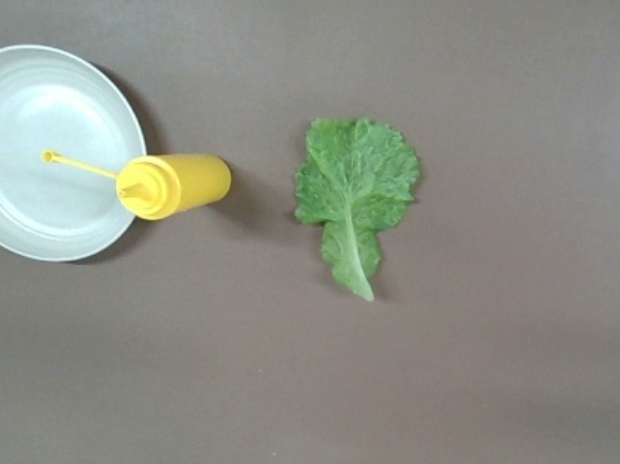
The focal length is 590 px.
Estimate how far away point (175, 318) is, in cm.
60.4
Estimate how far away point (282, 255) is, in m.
0.587
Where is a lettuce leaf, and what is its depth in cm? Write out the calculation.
Pixel: (356, 178)
Opposite edges: (332, 272), (372, 120)
Span in pixels = sqrt((372 - 332)^2 + (272 - 120)^2) = 157 px
Real span: about 15.0 cm
Depth = focal length * real span / span in pixels = 590 * 15.0 / 157 = 56.4 cm
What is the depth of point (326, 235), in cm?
56.8
